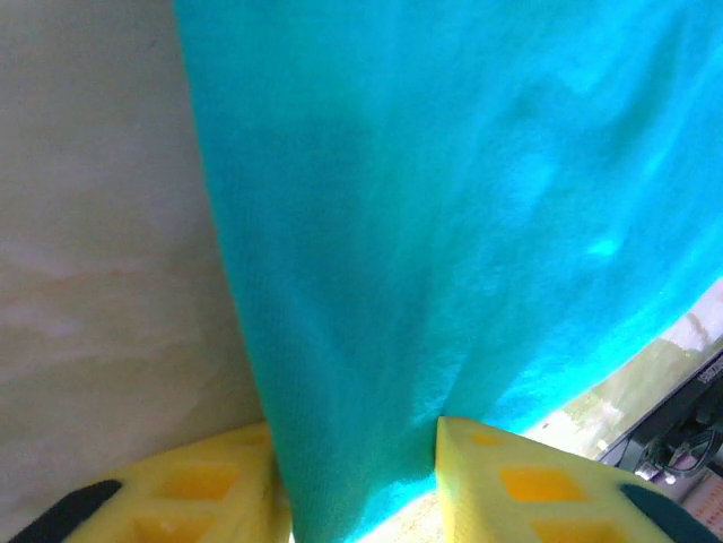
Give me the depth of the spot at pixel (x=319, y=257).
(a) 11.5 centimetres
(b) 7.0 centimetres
b
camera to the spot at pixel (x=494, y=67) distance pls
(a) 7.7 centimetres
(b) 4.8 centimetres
a
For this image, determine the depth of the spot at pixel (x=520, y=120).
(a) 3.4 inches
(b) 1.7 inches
a
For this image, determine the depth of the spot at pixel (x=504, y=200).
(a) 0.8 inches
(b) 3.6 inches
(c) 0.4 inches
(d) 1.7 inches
b
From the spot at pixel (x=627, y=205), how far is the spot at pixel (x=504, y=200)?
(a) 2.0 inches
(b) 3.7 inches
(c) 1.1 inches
a
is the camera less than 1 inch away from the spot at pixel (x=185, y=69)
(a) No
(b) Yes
a
